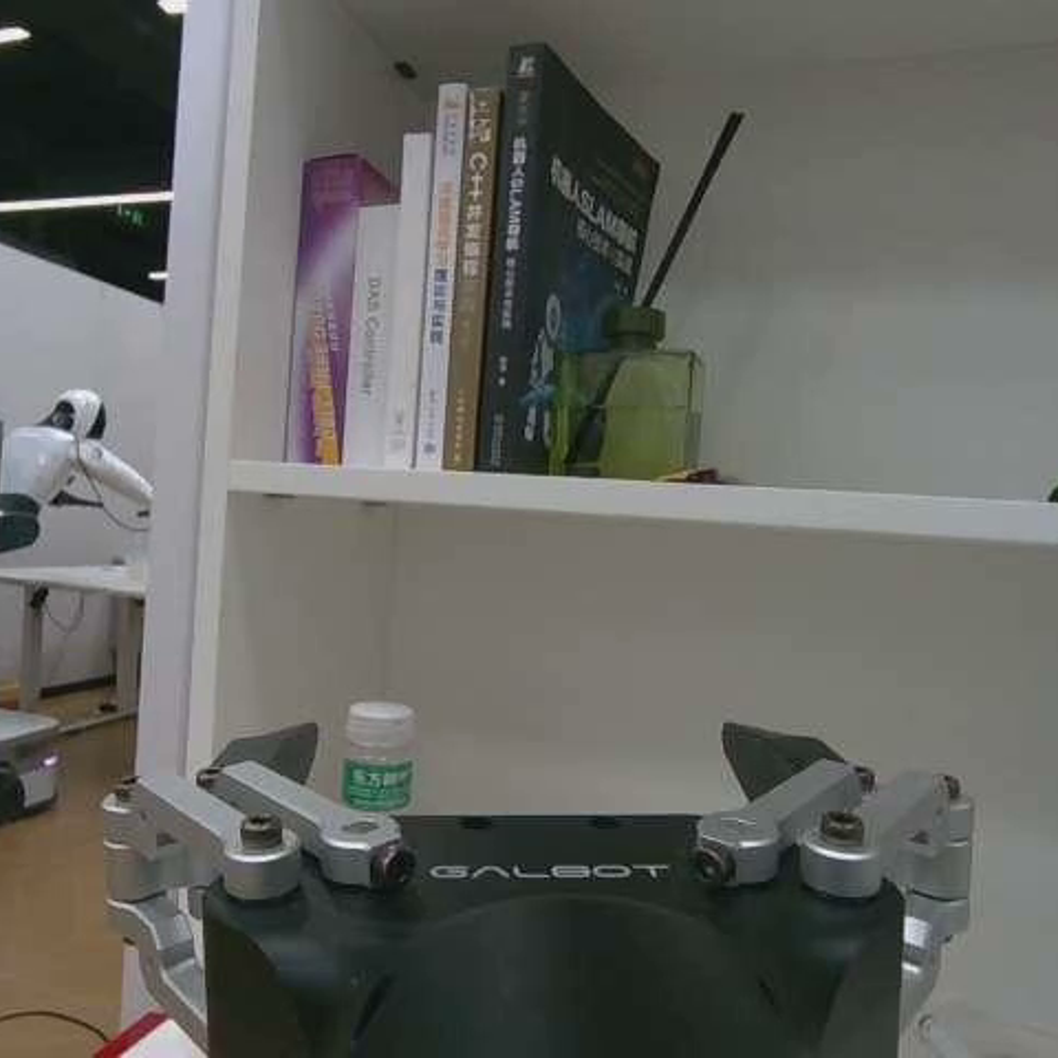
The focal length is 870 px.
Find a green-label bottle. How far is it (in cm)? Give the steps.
Location: (380, 757)
Opposite edges: (347, 757), (413, 757)
Size in the image = 413 - 347 = 66 px
Actual size ≈ 3.9 cm
Depth = focal length · actual size / size in the image = 870 · 3.9 / 66 = 51.4 cm
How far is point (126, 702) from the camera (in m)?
4.045
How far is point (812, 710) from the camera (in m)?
0.629
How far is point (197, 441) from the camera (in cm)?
80.8
